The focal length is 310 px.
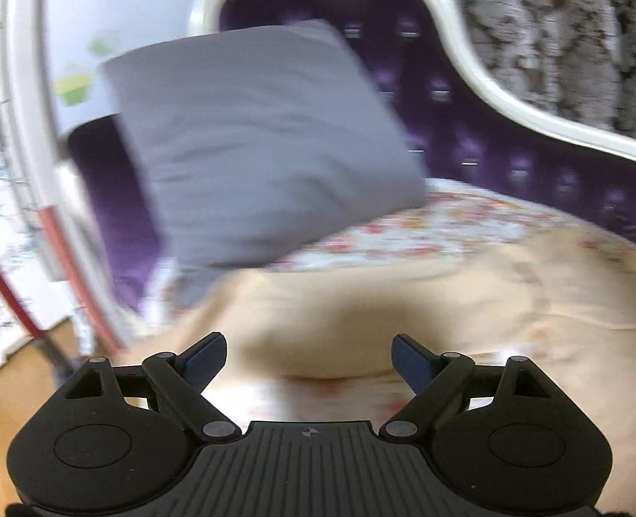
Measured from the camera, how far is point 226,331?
22.5 cm

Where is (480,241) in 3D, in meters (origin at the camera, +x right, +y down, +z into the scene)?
(0.189, -0.021, 0.327)

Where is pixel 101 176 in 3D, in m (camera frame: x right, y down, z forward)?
(-0.240, -0.093, 0.277)

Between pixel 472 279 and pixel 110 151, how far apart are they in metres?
0.401

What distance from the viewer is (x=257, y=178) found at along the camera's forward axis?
27.1cm

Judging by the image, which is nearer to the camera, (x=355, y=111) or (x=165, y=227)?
(x=165, y=227)

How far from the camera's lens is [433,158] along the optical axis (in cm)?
48.0

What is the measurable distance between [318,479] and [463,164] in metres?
0.525

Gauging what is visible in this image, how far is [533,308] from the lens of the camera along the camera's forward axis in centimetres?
23.1

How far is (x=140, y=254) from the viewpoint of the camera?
295mm

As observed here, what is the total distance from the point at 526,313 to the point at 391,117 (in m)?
0.296

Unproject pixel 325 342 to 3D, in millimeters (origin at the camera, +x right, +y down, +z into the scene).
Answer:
(5, 61, 219)

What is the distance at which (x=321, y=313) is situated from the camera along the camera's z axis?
24.2 cm

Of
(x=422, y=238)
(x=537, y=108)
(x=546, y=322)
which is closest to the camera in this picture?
(x=546, y=322)

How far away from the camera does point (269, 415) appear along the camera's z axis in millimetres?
173

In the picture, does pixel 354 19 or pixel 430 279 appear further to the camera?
pixel 354 19

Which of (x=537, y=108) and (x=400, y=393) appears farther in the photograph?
(x=537, y=108)

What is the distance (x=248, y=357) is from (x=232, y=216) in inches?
4.80

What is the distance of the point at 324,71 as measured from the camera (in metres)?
0.326

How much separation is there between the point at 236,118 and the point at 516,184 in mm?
441

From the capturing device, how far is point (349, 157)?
32.0 centimetres

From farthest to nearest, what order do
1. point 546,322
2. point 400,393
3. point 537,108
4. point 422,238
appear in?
point 537,108, point 422,238, point 546,322, point 400,393

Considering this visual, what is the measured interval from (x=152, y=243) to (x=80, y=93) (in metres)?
0.322
